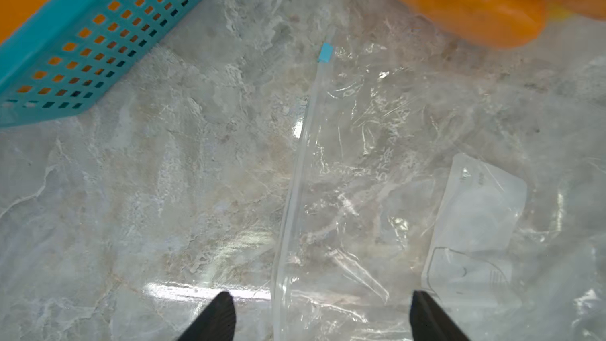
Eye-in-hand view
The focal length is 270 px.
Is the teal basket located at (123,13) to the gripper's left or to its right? left
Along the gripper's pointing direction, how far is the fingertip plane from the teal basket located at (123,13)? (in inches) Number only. 4.4
